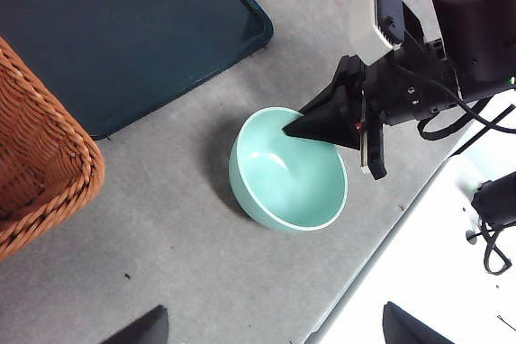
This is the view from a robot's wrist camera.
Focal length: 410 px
fingers-to-dark tray seen at 114,58 vertical offset, gripper frame (centimetres) = up 7.5
alignment offset from the gripper axis to the wicker basket seen at 42,164 (centimetres) = left 17.6, then up 0.0
sideways alignment to the dark tray seen at 114,58 (centimetres) = left 15.1
L/R of the green bowl seen at 289,182 w.r.t. gripper = right
